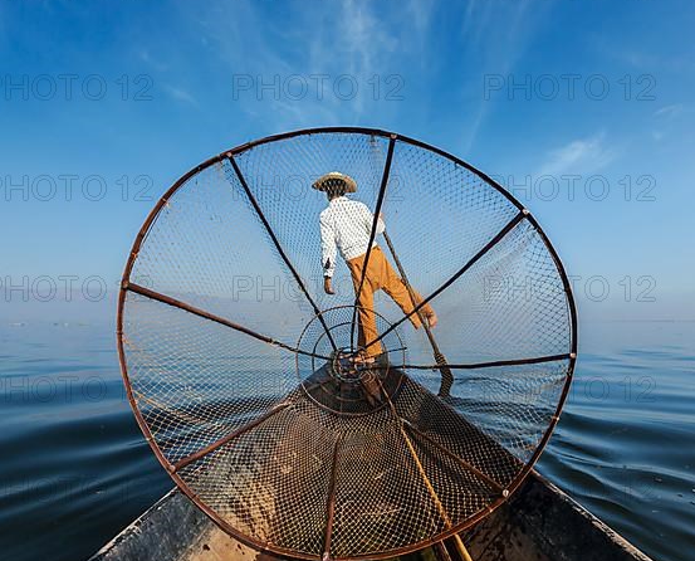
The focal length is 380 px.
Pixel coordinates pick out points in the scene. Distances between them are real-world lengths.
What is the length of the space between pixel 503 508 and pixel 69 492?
11.6 ft

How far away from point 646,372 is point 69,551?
1226 cm

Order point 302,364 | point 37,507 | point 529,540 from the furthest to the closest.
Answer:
1. point 302,364
2. point 37,507
3. point 529,540

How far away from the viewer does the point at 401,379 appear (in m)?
4.69

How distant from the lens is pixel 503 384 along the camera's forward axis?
351 centimetres

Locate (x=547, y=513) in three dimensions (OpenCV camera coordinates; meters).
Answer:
(1.11, 1.30, 2.08)

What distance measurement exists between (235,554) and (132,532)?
0.69 m

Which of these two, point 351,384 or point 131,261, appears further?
point 351,384

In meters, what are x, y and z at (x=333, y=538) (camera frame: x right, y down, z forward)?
(-0.08, 1.53, 2.25)

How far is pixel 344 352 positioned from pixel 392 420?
0.93 metres

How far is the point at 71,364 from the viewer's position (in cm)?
1087

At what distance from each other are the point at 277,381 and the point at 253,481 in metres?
1.45

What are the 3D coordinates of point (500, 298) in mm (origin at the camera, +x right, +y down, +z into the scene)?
(1352, 161, 3283)

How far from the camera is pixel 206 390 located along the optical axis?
3742mm

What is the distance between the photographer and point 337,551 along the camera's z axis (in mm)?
2112

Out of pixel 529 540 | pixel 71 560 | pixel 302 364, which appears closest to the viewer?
pixel 529 540

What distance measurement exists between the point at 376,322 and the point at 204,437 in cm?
215

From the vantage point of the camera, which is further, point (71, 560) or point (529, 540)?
point (71, 560)

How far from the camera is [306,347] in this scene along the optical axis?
14.5 feet

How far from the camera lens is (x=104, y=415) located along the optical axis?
18.1 ft

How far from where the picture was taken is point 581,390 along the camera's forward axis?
24.8 feet

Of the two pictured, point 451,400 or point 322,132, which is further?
point 451,400

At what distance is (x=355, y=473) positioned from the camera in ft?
9.66
